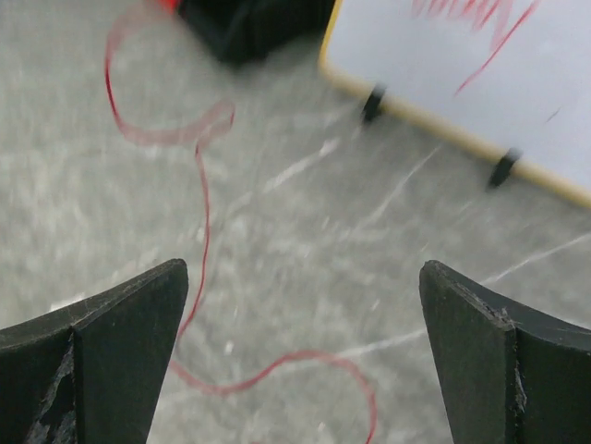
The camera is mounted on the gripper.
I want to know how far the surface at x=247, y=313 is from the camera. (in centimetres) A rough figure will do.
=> 36
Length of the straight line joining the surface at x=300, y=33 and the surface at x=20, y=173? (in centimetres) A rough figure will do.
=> 36
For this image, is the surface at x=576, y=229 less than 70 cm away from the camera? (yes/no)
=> Yes.
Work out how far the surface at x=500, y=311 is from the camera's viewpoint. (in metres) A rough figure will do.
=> 0.09
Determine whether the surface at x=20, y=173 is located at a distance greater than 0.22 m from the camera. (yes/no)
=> Yes.
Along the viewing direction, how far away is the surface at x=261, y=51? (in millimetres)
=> 489
